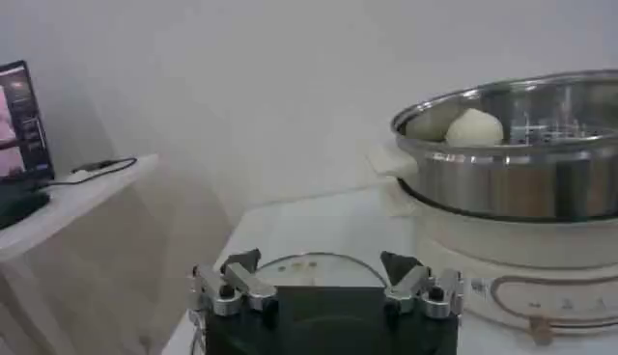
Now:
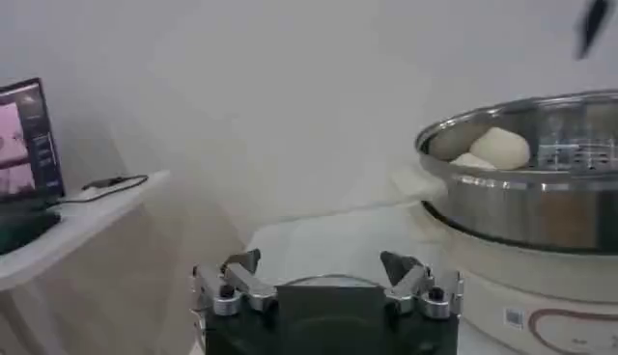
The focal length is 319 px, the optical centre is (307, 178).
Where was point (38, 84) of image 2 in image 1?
[23, 67]
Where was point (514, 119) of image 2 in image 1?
[487, 101]
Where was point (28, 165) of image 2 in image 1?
[17, 148]
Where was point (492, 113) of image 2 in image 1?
[467, 96]
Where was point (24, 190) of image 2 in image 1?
[14, 173]
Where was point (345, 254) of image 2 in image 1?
[329, 234]
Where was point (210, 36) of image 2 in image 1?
[197, 19]
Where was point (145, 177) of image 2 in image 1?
[133, 159]
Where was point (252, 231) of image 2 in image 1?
[239, 215]
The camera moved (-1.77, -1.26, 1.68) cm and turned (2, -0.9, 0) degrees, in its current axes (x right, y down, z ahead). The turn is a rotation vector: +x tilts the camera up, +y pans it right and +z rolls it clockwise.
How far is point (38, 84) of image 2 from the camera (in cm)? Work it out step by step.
Match in image 1: (23, 67)
Lens distortion: small
Corrected for the turn = (23, 67) rotated by (-2, 0.9, 0) degrees = (35, 81)
Parallax in x = 35 − 38 = -3 px, too small to triangulate
Estimated depth ≈ 69.1 cm
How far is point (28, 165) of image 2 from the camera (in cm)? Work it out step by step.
Match in image 1: (17, 148)
Lens distortion: small
Corrected for the turn = (17, 148) rotated by (-2, 0.9, 0) degrees = (27, 160)
Parallax in y = 160 − 165 = -5 px, too small to triangulate
Estimated depth ≈ 70.9 cm
